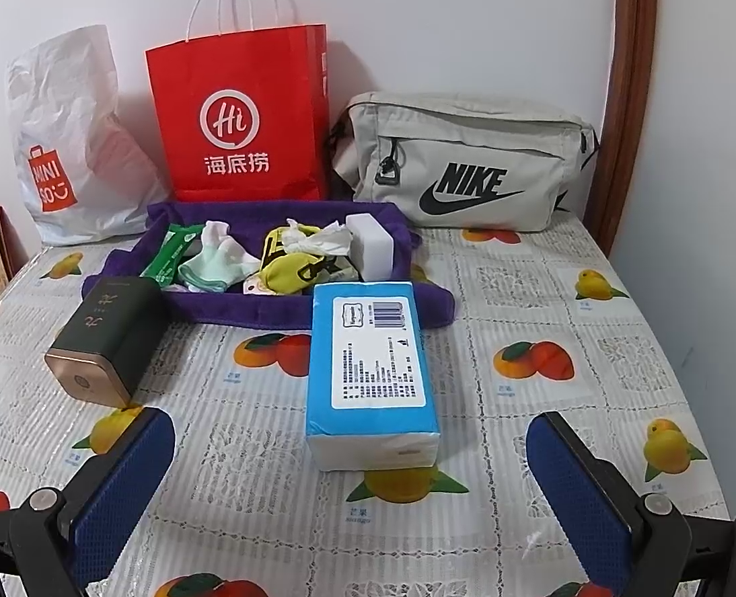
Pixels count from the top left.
The picture puts point [70, 39] at a depth of 13.6 inches.
From where the picture was taken, point [223, 409] is about 13.1 inches away.
The camera sees point [232, 70] at a depth of 17.6 inches.
The z-distance from the camera to point [624, 496] is 2.6 inches.
Relative to the camera, point [41, 136] sits at a depth of 15.8 inches.
The vector from point [260, 328] to point [232, 70] has a length of 12.9 inches.
The 3D distance between point [70, 39] and point [41, 136] comes to 5.5 inches.
